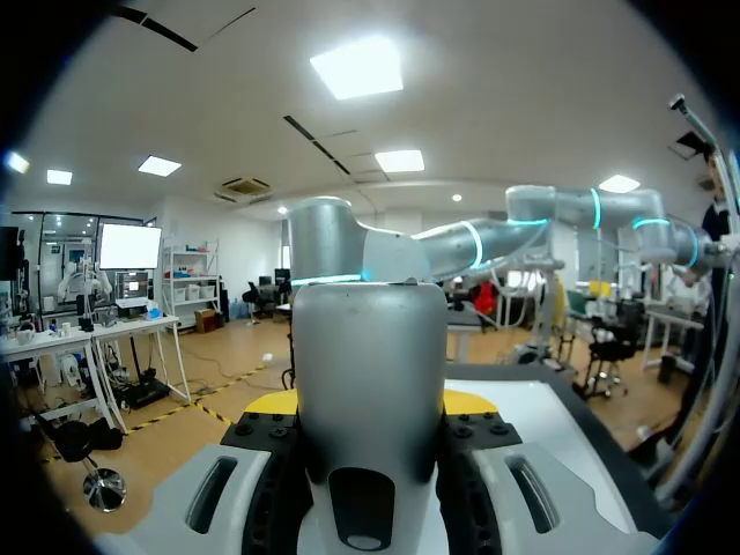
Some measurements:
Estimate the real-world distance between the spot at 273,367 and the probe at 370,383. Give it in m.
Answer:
2.84 m.
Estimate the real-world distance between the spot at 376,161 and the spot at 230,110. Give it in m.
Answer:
2.07 m.
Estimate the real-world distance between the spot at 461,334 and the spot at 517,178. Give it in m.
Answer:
3.08 m.
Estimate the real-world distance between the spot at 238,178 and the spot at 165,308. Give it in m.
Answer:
2.50 m.
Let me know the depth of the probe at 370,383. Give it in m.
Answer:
0.07 m.
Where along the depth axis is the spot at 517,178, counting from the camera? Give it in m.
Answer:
3.14 m.
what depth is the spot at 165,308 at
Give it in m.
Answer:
3.00 m.
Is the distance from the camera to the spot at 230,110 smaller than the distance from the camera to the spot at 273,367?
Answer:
Yep.
